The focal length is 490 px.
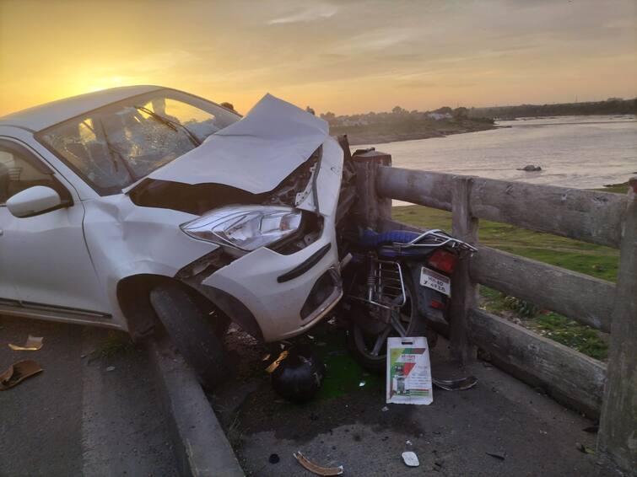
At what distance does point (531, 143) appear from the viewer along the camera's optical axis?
46219mm

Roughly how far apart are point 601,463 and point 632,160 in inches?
1290

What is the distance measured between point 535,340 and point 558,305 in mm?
331

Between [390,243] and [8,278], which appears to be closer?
[390,243]

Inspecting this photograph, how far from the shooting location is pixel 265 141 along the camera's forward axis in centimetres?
377

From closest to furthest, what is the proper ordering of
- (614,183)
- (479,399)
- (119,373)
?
(479,399)
(119,373)
(614,183)

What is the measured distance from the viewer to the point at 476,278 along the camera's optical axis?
3.25 m

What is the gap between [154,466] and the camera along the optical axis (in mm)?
2773

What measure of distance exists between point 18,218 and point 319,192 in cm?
251

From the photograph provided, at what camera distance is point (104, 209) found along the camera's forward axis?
11.0 ft

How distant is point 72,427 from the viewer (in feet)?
10.6

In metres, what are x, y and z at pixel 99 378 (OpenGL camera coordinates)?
(-1.72, -1.10, -3.86)

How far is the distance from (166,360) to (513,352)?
234 centimetres

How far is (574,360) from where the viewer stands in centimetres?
262

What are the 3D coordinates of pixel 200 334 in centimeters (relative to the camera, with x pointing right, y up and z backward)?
(-73, -60, -307)

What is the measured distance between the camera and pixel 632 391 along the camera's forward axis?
2.03 metres

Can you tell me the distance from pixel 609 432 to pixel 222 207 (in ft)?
7.64

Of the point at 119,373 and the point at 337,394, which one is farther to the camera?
the point at 119,373

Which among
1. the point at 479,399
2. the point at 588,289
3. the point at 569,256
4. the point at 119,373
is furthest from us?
the point at 569,256

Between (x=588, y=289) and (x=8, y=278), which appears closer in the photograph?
(x=588, y=289)

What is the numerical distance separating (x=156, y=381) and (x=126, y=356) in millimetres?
648

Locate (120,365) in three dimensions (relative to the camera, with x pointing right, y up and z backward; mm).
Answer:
(-1624, -1040, -4039)

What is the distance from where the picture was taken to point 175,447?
283 cm
